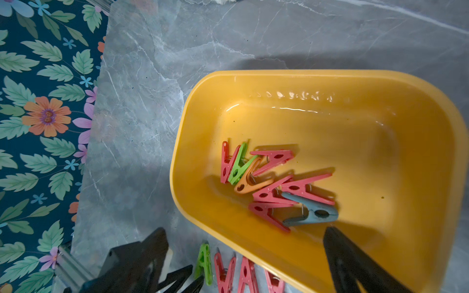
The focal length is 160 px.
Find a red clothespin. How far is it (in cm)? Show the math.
Position in the image: (223, 277)
Opposite edges: (215, 272), (234, 272)
Span in the image = 234 − 215 = 19 px
Real span ≈ 2.7 cm
Depth = focal length × real span ÷ span in the image = 160 × 2.7 ÷ 19 = 22.7 cm
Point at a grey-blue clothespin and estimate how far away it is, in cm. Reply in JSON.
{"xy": [323, 213], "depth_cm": 17.3}
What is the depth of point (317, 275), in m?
0.13
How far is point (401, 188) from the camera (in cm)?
14.9
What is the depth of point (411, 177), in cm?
14.1
